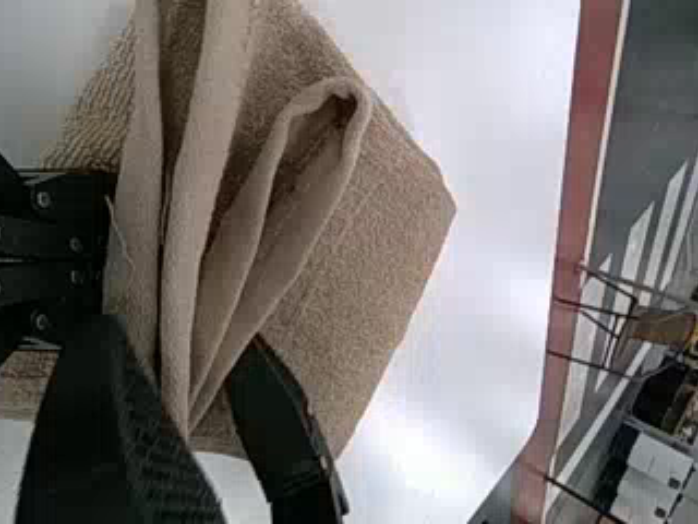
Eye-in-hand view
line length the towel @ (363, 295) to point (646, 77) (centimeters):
361.2
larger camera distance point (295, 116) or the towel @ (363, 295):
towel @ (363, 295)
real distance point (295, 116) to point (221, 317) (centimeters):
9.3
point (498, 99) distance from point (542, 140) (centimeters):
9.7
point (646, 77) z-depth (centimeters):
306.2
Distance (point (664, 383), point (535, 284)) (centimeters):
827.0
